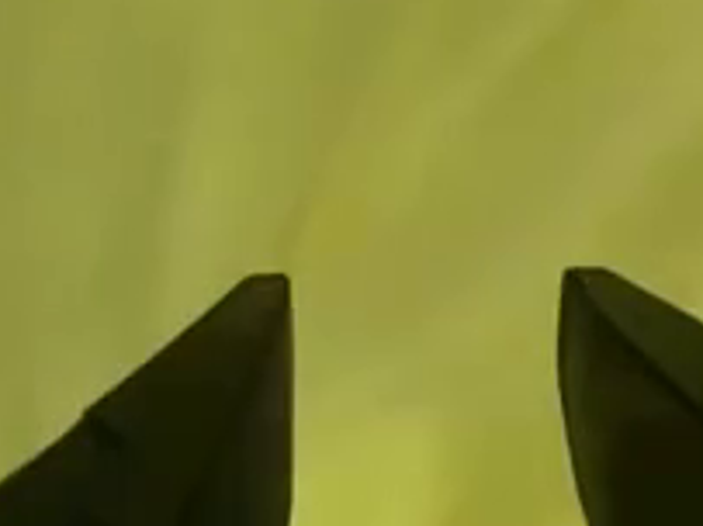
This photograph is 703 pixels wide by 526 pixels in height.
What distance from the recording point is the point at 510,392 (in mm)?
200

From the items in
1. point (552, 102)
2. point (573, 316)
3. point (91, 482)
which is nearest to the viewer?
point (91, 482)

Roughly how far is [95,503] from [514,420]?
0.143 meters

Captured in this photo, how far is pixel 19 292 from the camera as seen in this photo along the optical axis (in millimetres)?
166

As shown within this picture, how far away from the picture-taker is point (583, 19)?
7.50 inches

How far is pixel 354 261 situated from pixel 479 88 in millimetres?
36

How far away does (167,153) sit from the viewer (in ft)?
0.554

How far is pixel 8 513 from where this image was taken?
0.064 meters

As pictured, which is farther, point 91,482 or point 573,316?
point 573,316

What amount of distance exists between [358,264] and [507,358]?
33 millimetres

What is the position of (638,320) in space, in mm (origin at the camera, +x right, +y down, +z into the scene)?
(23, 4, 94)

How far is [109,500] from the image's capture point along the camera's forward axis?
0.065m

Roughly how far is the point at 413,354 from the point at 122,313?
50 mm

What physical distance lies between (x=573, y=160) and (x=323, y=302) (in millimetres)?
51

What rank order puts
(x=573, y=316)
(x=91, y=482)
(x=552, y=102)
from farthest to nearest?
1. (x=552, y=102)
2. (x=573, y=316)
3. (x=91, y=482)

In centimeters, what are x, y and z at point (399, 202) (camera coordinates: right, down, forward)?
(0.8, -1.0, 18.8)

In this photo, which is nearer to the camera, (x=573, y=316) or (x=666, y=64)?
(x=573, y=316)

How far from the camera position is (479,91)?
0.616ft

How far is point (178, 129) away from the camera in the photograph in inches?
6.63

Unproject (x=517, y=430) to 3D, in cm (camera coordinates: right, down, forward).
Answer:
(2.9, 2.9, 20.1)

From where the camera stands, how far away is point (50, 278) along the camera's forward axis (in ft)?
0.546

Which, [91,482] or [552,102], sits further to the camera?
[552,102]

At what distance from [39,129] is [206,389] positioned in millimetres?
92
